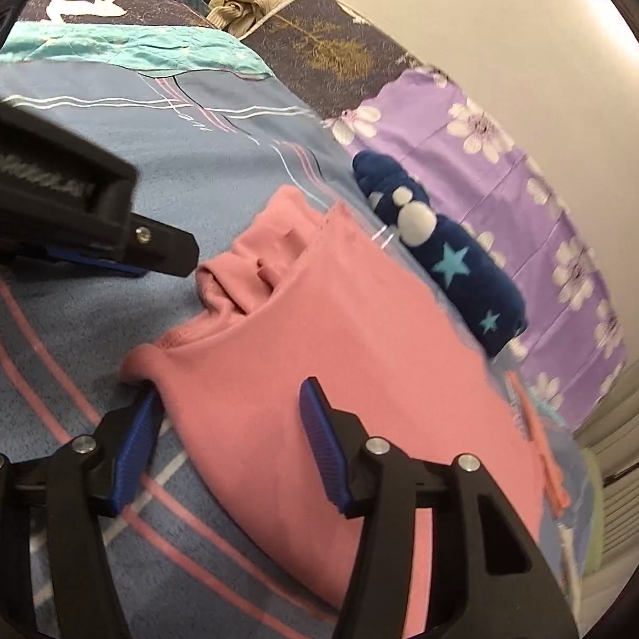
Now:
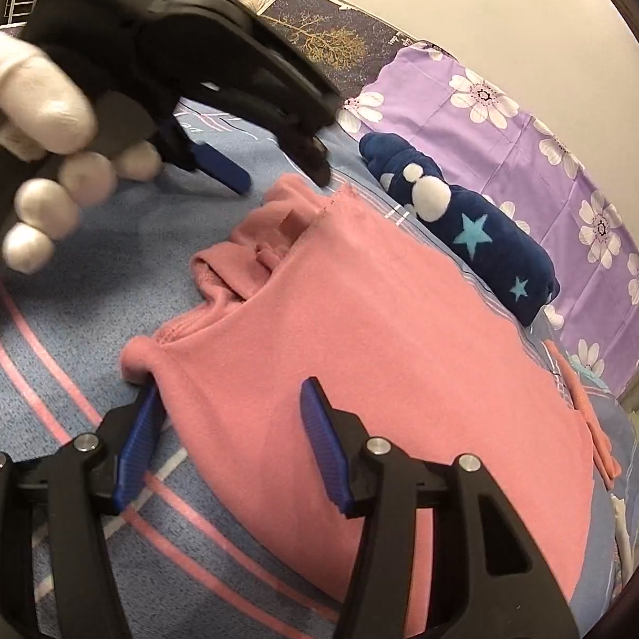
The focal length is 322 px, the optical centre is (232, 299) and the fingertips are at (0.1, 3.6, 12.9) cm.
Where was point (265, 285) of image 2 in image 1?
[268, 300]
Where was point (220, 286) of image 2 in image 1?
[224, 297]
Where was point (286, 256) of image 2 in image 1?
[287, 274]
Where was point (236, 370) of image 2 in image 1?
[236, 379]
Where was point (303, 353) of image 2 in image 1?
[297, 366]
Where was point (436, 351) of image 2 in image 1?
[411, 374]
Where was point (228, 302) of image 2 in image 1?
[231, 314]
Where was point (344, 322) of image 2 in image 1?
[334, 339]
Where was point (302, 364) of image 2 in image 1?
[297, 377]
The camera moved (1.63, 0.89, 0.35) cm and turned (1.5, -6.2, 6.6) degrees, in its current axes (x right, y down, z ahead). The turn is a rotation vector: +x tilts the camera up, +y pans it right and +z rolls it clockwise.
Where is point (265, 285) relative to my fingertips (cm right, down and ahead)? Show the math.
Match in image 1: (268, 300)
Lens distortion: small
With the camera's turn undone = (268, 300) rotated by (-1.5, 6.2, -6.6) degrees = (304, 302)
Disparity in x = 304 − 265 = 39 px
Pixels from centre = 304 − 232 = 72 px
Depth = (focal length × move right − pixels from centre × move ahead) ÷ disparity = (322 × 1.63 − 72 × 0.35) ÷ 39 = (524.86 − 25.2) ÷ 39 = 499.66 ÷ 39 = 12.8 cm
Right of the camera = (x − centre x) × depth ÷ focal length = (265 − 232) × 12.8 ÷ 322 = 1.3 cm
Down from the camera = (y − centre y) × depth ÷ focal length = (285 − 299) × 12.8 ÷ 322 = -0.6 cm
Offset = (right, down, depth) − fingertips = (1.3, -0.6, 12.8) − (0.1, 3.6, 12.9) = (1.2, -4.2, -0.1) cm
Between the fingers? no
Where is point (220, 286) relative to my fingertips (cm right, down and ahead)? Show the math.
Match in image 1: (224, 297)
Lens distortion: small
With the camera's turn undone = (224, 297) rotated by (-1.5, 6.2, -6.6) degrees = (259, 304)
Disparity in x = 259 − 220 = 39 px
Pixels from centre = 259 − 232 = 27 px
Depth = (focal length × move right − pixels from centre × move ahead) ÷ disparity = (322 × 1.63 − 27 × 0.35) ÷ 39 = (524.86 − 9.45) ÷ 39 = 515.41 ÷ 39 = 13.2 cm
Right of the camera = (x − centre x) × depth ÷ focal length = (220 − 232) × 13.2 ÷ 322 = -0.5 cm
Down from the camera = (y − centre y) × depth ÷ focal length = (286 − 299) × 13.2 ÷ 322 = -0.5 cm
Offset = (right, down, depth) − fingertips = (-0.5, -0.5, 13.2) − (0.1, 3.6, 12.9) = (-0.6, -4.1, 0.3) cm
Between the fingers? no
